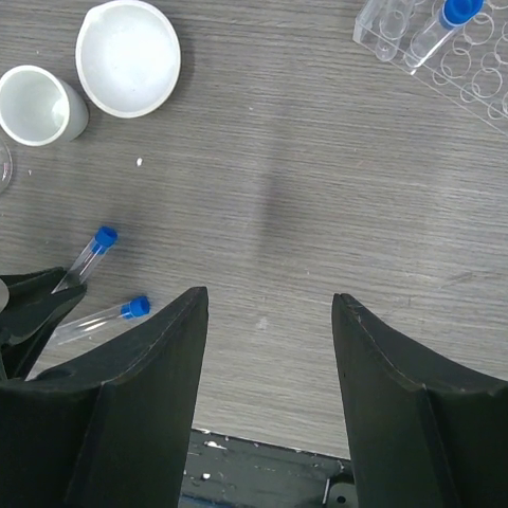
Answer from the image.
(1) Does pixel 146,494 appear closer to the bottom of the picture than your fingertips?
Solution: Yes.
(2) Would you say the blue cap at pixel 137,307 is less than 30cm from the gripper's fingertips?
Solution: Yes
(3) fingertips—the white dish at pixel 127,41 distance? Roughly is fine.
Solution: The white dish at pixel 127,41 is 0.20m away.
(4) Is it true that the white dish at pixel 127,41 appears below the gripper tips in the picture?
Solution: No.
